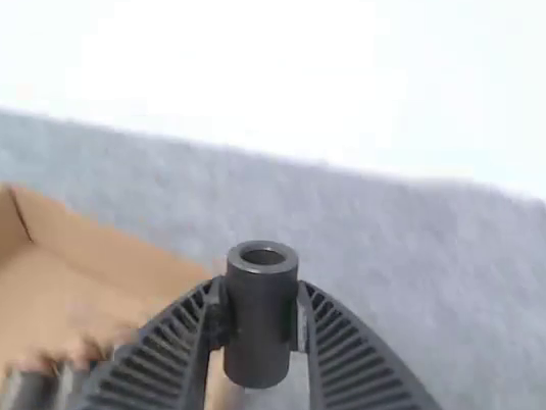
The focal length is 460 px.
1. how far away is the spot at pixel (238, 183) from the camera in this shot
Somewhere near 12.5 inches.
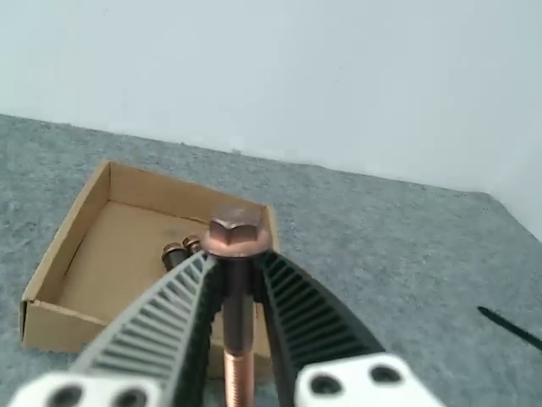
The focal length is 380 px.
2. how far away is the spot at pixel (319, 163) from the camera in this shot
Somewhere near 20.7 inches.
